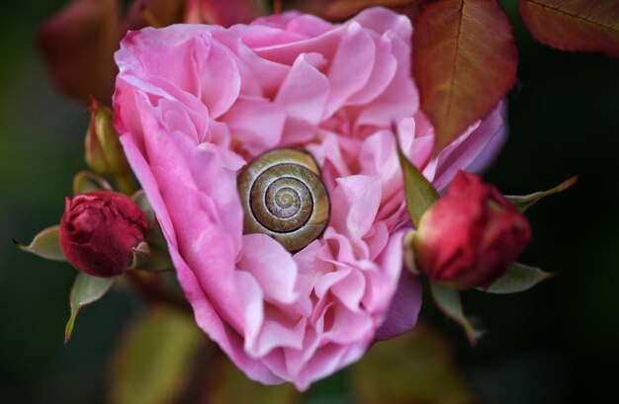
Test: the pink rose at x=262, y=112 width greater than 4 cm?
Yes.
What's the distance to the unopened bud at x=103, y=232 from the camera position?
22.6 cm.
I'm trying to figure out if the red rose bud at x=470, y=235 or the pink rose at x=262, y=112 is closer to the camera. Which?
The red rose bud.
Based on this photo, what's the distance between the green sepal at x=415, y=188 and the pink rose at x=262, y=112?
4.4 cm.
